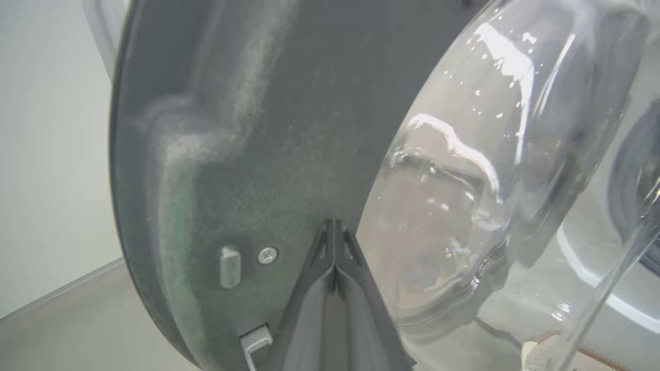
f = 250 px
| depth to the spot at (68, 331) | 56.9 cm. |
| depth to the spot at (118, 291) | 65.9 cm. |
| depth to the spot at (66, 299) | 63.8 cm. |
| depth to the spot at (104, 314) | 60.8 cm. |
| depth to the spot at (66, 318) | 59.5 cm. |
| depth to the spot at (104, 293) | 65.6 cm. |
